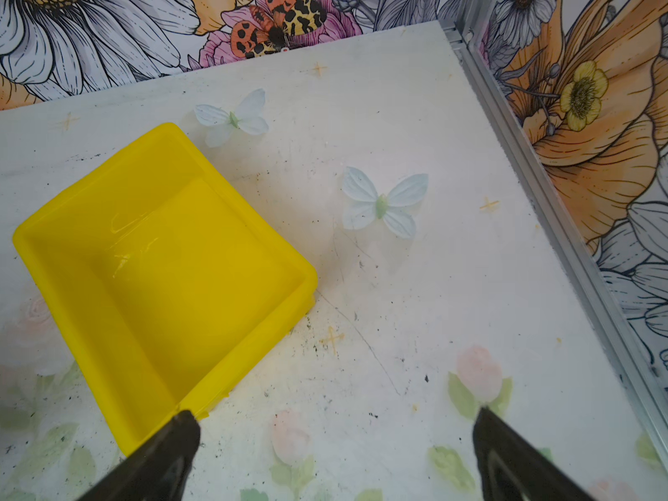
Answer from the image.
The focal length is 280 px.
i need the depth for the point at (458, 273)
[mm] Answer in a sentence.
From the viewpoint of this photo, the point at (458, 273) is 302 mm away.

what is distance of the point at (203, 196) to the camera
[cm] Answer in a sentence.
The z-distance from the camera to the point at (203, 196) is 35.2 cm.

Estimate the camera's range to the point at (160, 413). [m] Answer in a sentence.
The point at (160, 413) lies at roughly 0.235 m from the camera.

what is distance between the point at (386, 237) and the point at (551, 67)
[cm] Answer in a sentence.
A straight line from the point at (386, 237) to the point at (551, 67) would be 30.3 cm long.

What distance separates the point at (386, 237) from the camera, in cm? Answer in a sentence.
The point at (386, 237) sits 32.3 cm from the camera.

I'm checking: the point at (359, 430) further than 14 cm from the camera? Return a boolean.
True

